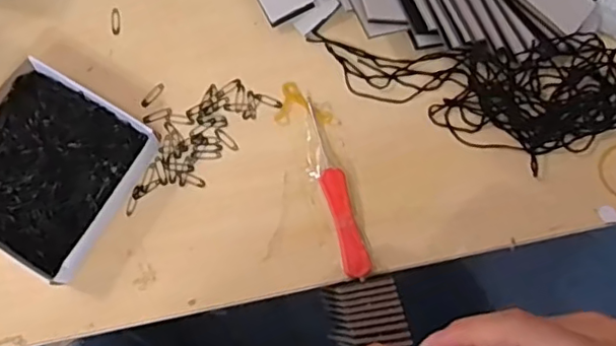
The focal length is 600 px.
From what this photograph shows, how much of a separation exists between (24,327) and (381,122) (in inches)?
9.79

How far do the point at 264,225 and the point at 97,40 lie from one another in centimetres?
16.7

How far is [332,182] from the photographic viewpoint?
0.369 m

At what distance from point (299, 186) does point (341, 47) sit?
0.318ft

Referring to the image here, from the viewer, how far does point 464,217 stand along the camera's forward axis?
37.5 cm

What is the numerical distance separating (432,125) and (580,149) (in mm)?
89

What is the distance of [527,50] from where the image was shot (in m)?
0.383

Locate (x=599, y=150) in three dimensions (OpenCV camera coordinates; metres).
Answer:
(0.177, -0.015, 0.385)

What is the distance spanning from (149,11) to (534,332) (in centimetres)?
29.5

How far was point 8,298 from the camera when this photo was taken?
1.154 feet

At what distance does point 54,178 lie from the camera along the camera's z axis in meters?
0.352

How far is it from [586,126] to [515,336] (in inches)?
6.71

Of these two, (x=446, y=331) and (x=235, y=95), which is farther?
(x=235, y=95)

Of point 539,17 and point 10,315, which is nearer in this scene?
point 10,315

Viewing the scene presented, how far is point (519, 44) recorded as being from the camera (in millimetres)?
383

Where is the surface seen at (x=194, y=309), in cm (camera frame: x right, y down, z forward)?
(-6.8, 8.0, 35.6)

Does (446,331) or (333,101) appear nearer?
(446,331)

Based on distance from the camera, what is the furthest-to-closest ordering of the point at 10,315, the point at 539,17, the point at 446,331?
the point at 539,17 → the point at 10,315 → the point at 446,331

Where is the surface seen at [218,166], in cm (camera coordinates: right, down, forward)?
(-5.6, -0.4, 37.3)

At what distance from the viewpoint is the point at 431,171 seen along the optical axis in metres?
0.379

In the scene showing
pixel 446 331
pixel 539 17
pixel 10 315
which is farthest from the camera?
pixel 539 17

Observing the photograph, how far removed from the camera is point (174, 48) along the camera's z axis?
0.388 m

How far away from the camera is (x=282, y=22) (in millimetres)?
391
